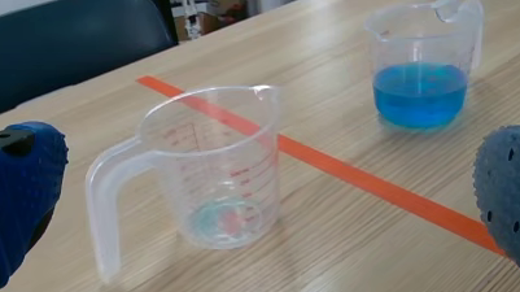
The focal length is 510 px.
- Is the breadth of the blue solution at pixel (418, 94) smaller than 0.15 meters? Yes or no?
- Yes.
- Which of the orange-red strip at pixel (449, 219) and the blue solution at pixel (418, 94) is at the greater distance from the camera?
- The blue solution, by depth.
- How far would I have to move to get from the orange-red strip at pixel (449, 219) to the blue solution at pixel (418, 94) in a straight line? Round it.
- They're about 12 centimeters apart.
